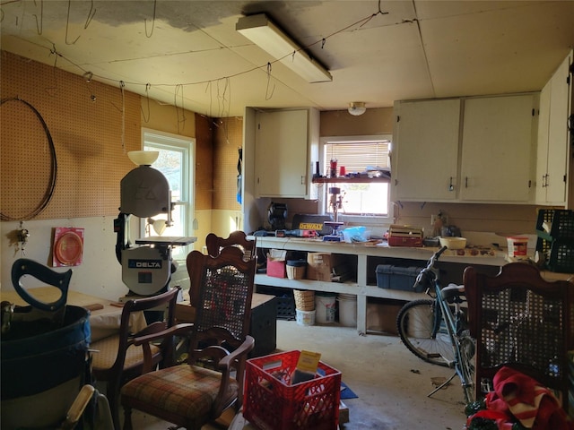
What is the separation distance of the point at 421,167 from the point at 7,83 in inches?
140

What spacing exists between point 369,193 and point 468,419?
3289 millimetres

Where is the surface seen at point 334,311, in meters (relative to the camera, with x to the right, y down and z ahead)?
(0.49, 1.01, 4.22)

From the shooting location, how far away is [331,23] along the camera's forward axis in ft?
7.47

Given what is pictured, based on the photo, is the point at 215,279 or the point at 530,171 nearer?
the point at 215,279

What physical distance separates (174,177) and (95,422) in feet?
12.2

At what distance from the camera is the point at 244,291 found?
2.27 metres

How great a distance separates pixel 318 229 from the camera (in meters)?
4.49

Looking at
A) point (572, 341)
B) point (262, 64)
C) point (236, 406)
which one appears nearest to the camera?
point (572, 341)

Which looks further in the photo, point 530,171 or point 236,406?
point 530,171

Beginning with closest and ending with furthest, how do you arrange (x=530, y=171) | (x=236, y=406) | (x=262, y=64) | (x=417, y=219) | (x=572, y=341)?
(x=572, y=341)
(x=236, y=406)
(x=262, y=64)
(x=530, y=171)
(x=417, y=219)

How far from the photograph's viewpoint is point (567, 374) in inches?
66.1

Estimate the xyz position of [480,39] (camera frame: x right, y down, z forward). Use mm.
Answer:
(1186, -1076, 2465)

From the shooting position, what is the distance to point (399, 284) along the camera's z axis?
3.79 metres

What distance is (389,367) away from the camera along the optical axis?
3.19 metres

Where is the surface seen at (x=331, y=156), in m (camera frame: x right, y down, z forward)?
(0.53, -0.70, 4.75)

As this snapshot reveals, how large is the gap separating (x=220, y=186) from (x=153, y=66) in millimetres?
2286

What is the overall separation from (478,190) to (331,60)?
1980mm

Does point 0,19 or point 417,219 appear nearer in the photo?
point 0,19

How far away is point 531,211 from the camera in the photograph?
3.95 m

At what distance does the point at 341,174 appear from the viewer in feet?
14.6

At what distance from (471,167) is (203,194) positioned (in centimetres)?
312

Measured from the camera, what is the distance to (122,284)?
3.91 meters
